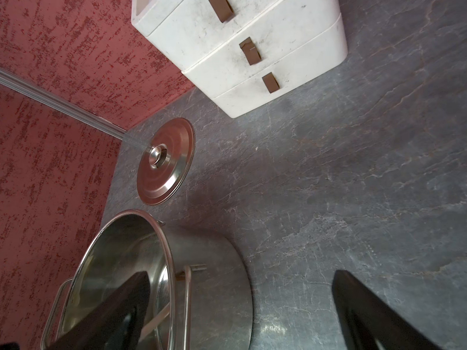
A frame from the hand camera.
Question: Please give the horizontal and the vertical move that line up the jaws with the handle near [222, 12]. (in cm)
Answer: 2.4 cm left, 15.0 cm up

Question: Which way to the steel pot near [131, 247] from the tool tip, left or right?
Answer: Left

Question: How far does the TCP still need to travel forward to reach the level of the handle near [222, 12] (cm)?
Answer: 27.2 cm

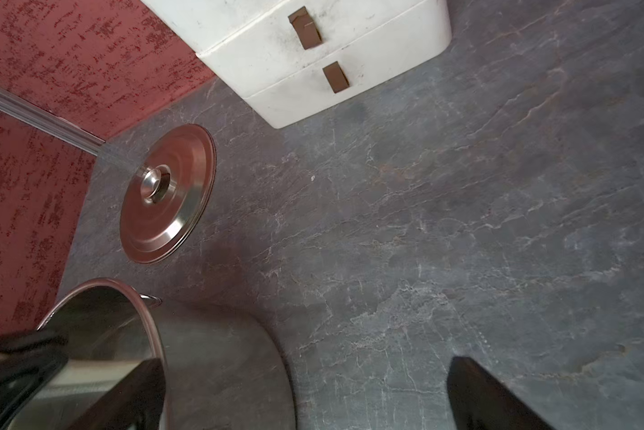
Question: Please give the horizontal and the vertical move that line up the jaws with the handle near [302, 21]. (in cm)
Answer: 0.2 cm left, 10.4 cm up

Question: How far does the TCP still need to travel forward to reach the level of the handle near [302, 21] (cm)?
Answer: 29.8 cm

